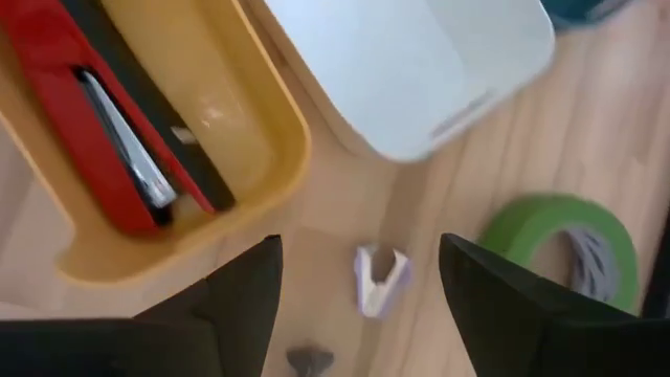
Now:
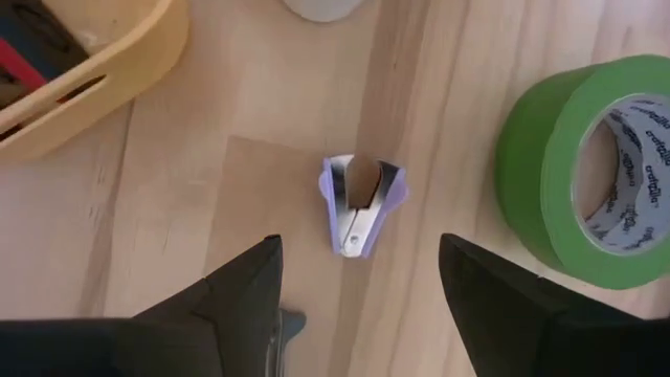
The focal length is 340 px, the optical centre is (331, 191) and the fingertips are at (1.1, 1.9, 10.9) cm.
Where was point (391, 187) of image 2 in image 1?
[401, 270]
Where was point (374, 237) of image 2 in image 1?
[387, 303]
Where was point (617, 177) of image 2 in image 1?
[573, 272]
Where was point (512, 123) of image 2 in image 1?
[491, 228]
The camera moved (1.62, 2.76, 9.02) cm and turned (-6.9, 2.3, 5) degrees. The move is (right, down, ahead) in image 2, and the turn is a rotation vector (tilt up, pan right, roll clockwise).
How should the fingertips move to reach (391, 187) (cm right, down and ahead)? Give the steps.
In image 1: (401, 270)
Lens distortion: small
With the camera's turn undone = (401, 270) rotated by (6.9, -2.3, -5) degrees = (390, 222)
Disparity in y = 222 − 187 = 35 px
Pixels from centre = 222 − 191 = 31 px
Depth = (focal length × move down − pixels from centre × move ahead) ÷ disparity = (340 × 2.76 − 31 × 9.02) ÷ 35 = (938.4 − 279.62) ÷ 35 = 658.78 ÷ 35 = 18.8 cm
Right of the camera = (x − centre x) × depth ÷ focal length = (391 − 331) × 18.8 ÷ 340 = 3.3 cm
Down from the camera = (y − centre y) × depth ÷ focal length = (187 − 191) × 18.8 ÷ 340 = -0.2 cm
From the fingertips = (right, down, depth) − fingertips = (3.3, -0.2, 18.8) − (1.1, 1.9, 10.9) = (2.2, -2.1, 7.9) cm
Between the fingers? no
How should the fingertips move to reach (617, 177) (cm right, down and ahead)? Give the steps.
In image 1: (573, 272)
Lens distortion: small
With the camera's turn undone = (573, 272) rotated by (6.9, -2.3, -5) degrees = (553, 208)
Disparity in x = 553 − 617 = -64 px
Pixels from centre = 553 − 331 = 222 px
Depth = (focal length × move right − pixels from centre × move ahead) ÷ disparity = (340 × 1.62 − 222 × 9.02) ÷ (-64) = (550.8 − 2002.44) ÷ (-64) = -1451.64 ÷ (-64) = 22.7 cm
Right of the camera ≈ 19.4 cm
Down from the camera ≈ -0.9 cm
From the fingertips = (right, down, depth) − fingertips = (19.4, -0.9, 22.7) − (1.1, 1.9, 10.9) = (18.3, -2.8, 11.8) cm
Between the fingers? no
